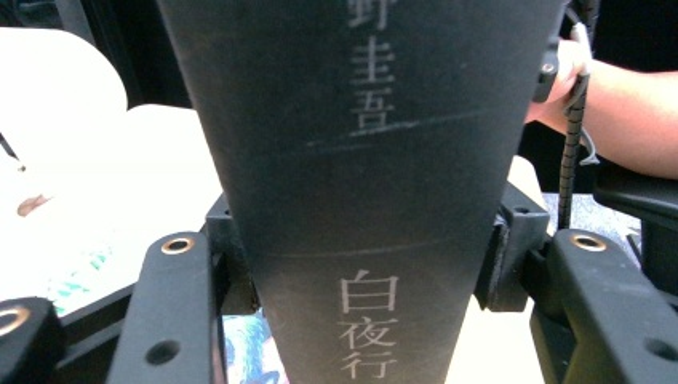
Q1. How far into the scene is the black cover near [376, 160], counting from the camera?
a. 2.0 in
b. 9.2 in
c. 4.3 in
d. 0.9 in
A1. a. 2.0 in

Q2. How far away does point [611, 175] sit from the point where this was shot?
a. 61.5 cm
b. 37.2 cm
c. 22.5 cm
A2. b. 37.2 cm

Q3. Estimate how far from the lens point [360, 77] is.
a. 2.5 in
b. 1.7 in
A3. b. 1.7 in

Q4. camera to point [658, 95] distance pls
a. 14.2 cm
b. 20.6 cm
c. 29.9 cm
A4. c. 29.9 cm

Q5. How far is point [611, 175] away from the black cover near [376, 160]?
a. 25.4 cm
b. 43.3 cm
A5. b. 43.3 cm

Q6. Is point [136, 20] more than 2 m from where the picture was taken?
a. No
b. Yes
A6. a. No

